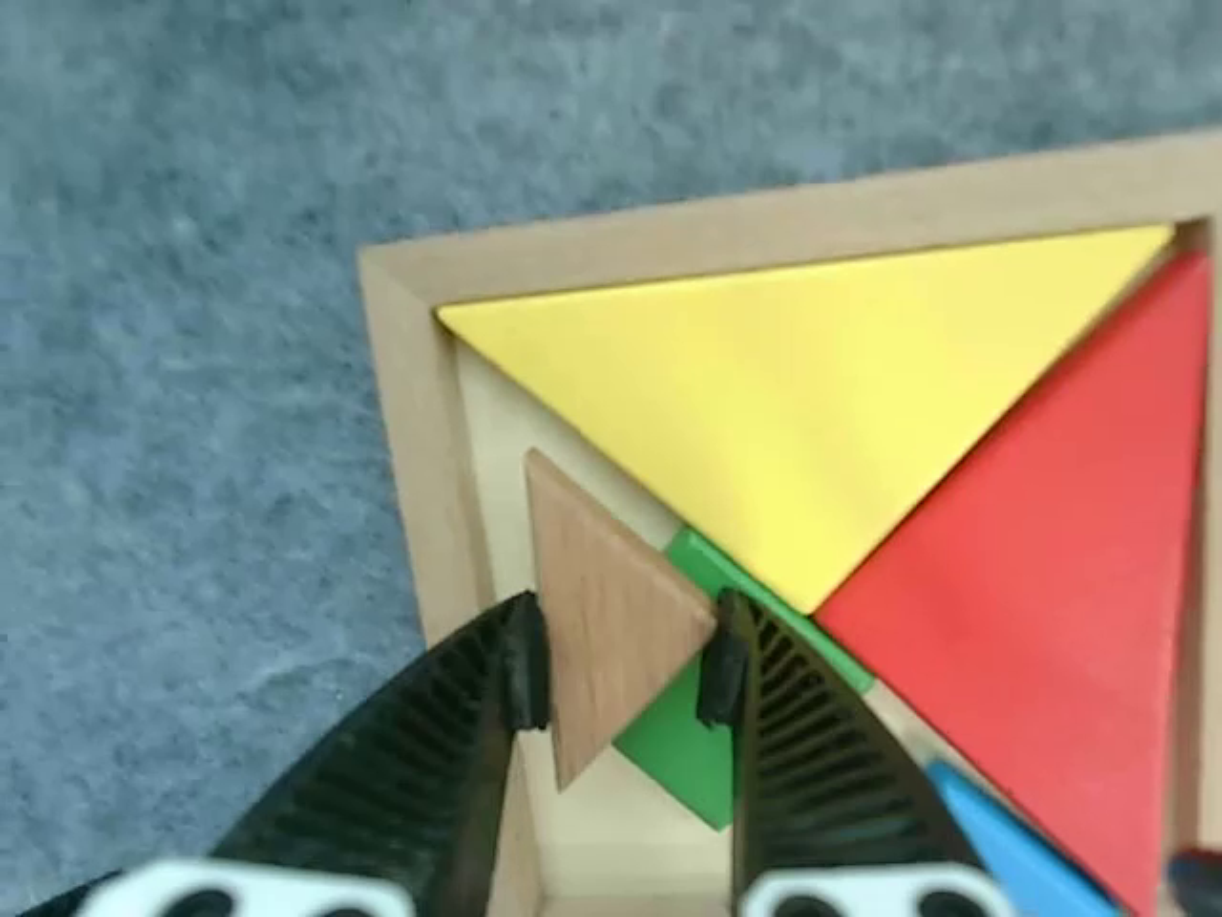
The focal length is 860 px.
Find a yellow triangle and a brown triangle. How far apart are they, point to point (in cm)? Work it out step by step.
Yellow triangle: pixel (791, 405), depth ≈ 11.8 cm
Brown triangle: pixel (625, 616), depth ≈ 11.5 cm
Offset across the image ≈ 3.6 cm
Depth offset = 11.8 - 11.5 = 0.3 cm
Distance = sqrt(offset across the image^2 + depth offset^2) = sqrt(3.6^2 + 0.3^2) = 3.6 cm
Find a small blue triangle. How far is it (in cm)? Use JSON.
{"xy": [1033, 874], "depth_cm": 12.8}
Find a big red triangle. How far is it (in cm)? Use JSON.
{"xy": [1016, 610], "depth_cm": 12.0}
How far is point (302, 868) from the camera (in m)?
0.08
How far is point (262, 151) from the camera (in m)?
0.13
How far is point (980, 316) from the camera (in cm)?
11.2
